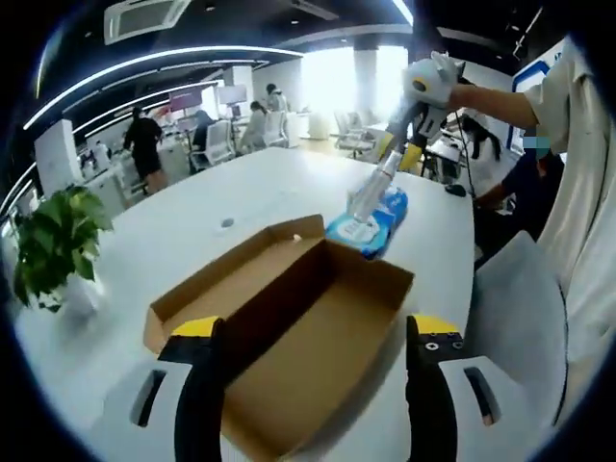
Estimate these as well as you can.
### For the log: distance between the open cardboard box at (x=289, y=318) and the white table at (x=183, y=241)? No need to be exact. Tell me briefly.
Best guess: 368mm.

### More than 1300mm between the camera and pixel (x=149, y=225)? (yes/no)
No

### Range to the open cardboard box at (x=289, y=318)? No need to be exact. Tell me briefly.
Close to 292mm.

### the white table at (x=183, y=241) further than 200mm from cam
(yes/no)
Yes

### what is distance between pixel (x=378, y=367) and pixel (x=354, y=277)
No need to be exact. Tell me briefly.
About 152mm.

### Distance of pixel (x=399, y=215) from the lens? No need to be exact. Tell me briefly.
Roughly 496mm.

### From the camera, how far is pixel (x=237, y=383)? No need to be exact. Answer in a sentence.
It's 202mm away.

